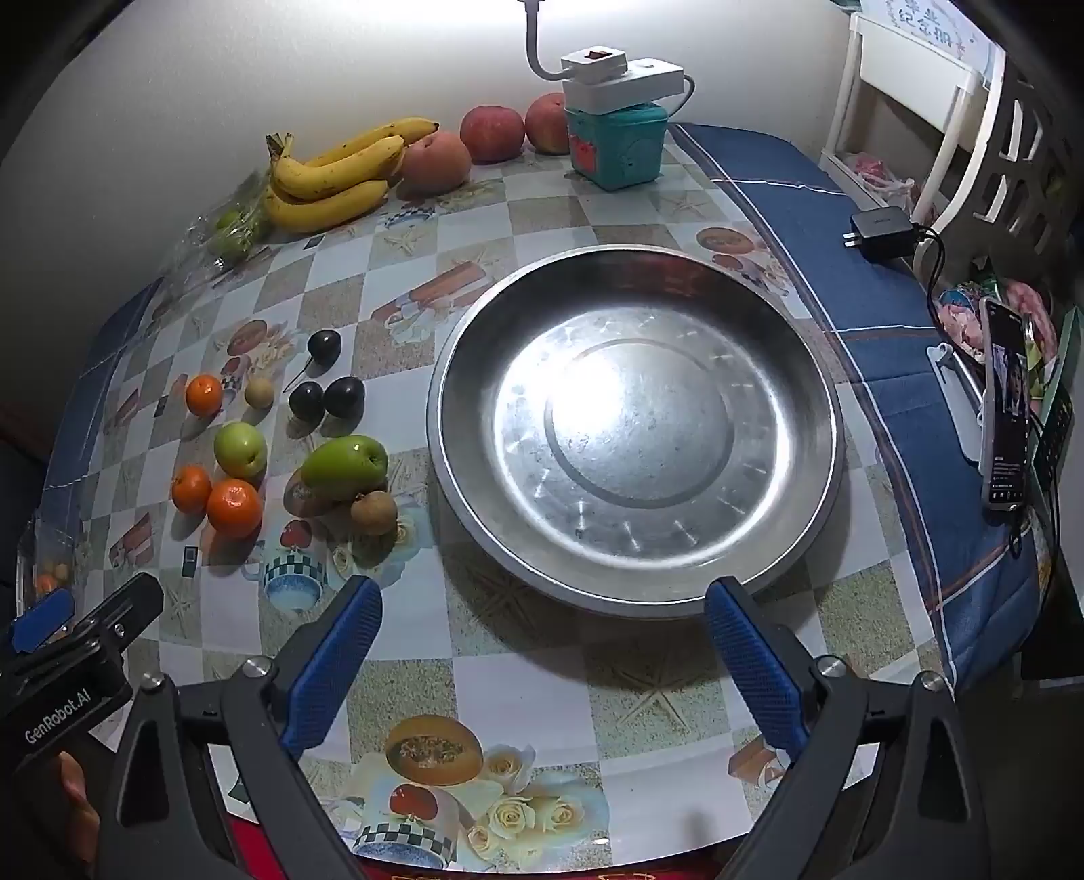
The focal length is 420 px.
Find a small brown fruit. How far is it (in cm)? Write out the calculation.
Location: (374, 512)
Endpoints: (365, 495), (385, 534)
Apparent size = sqrt((385 - 365)^2 + (534 - 495)^2) = 44 px
Actual size: about 2.4 cm
Distance = focal length * actual size / apparent size = 420 * 2.4 / 44 = 22.9 cm
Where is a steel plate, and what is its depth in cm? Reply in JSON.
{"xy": [637, 432], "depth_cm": 23.6}
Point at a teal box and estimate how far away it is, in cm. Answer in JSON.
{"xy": [615, 147], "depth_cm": 28.9}
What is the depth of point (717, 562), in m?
0.196
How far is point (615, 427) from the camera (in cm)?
23.9
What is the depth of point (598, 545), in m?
0.213
